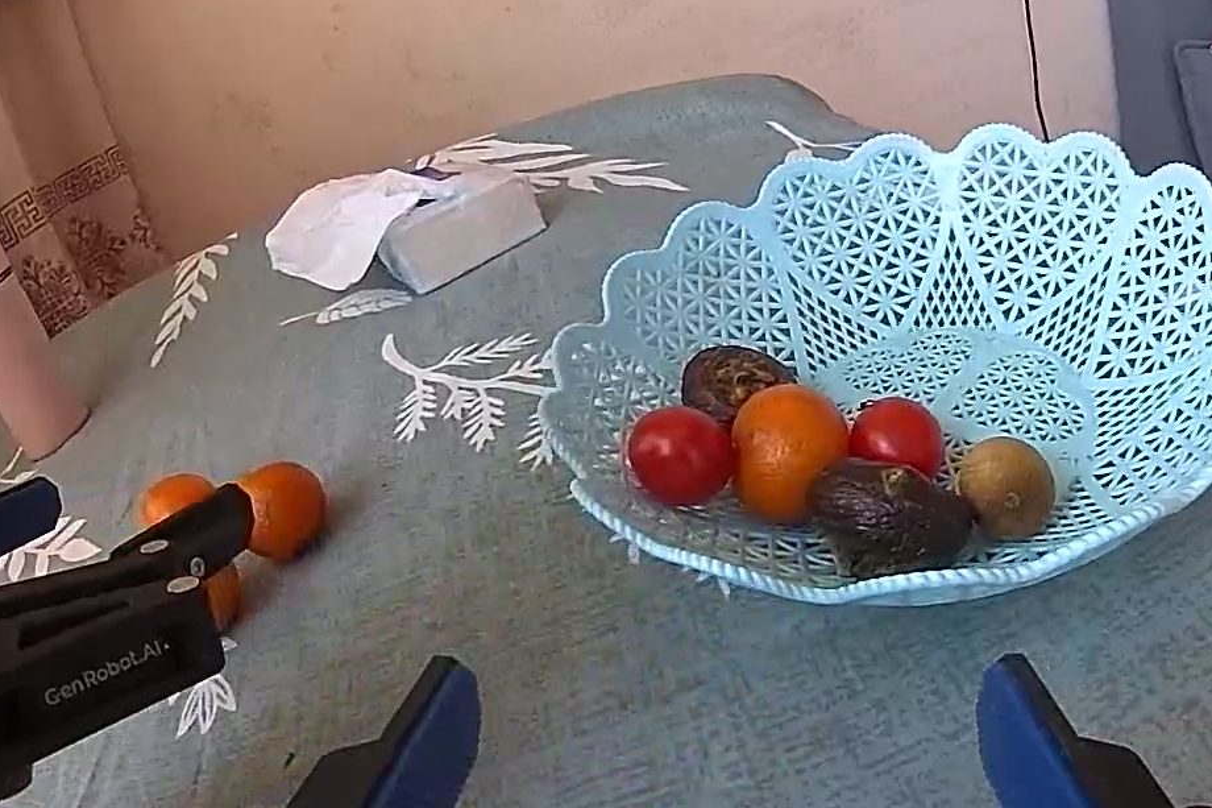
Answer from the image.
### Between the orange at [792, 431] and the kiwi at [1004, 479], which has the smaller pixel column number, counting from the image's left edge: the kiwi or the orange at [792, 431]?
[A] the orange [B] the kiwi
[A] the orange

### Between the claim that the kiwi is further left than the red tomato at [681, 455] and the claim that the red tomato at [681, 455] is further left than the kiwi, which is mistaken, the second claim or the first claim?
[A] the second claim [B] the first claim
[B] the first claim

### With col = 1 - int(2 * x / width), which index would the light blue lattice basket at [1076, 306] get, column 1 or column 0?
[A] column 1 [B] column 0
[B] column 0

